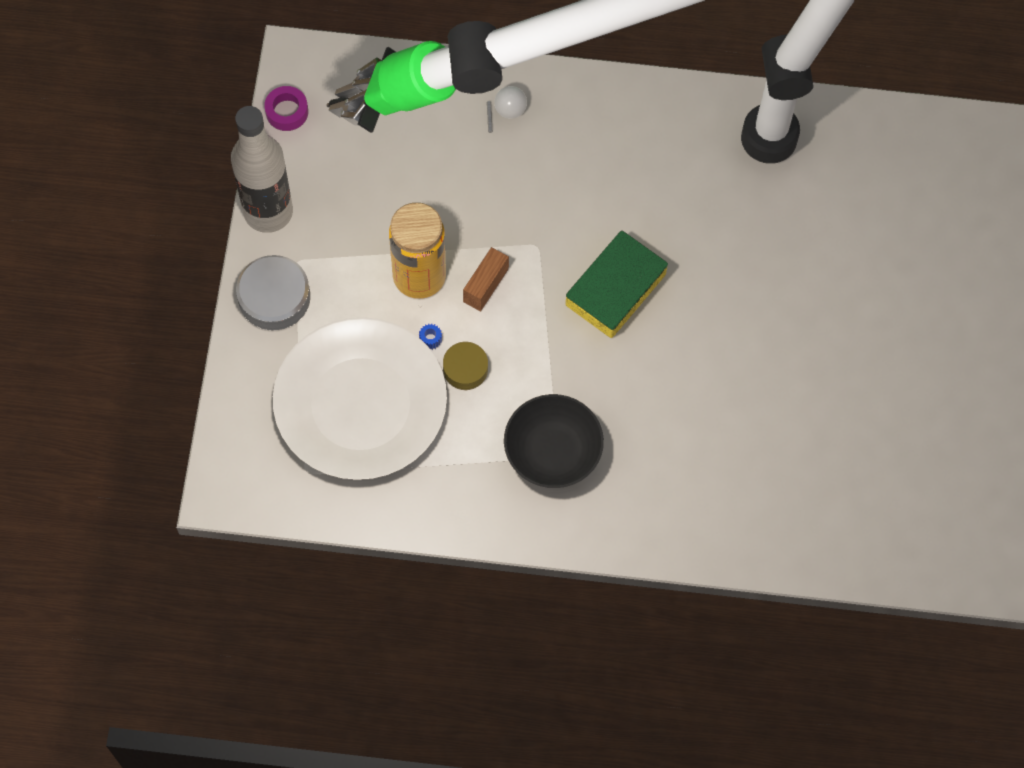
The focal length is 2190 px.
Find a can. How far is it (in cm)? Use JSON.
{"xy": [273, 292], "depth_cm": 255.6}
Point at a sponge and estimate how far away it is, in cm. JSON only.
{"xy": [616, 284], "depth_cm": 257.0}
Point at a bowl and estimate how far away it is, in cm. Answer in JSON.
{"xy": [553, 441], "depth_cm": 252.5}
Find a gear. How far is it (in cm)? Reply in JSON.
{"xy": [432, 331], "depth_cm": 256.8}
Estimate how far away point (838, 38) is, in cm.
379.1
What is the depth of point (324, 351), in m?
2.554
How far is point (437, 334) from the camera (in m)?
2.558
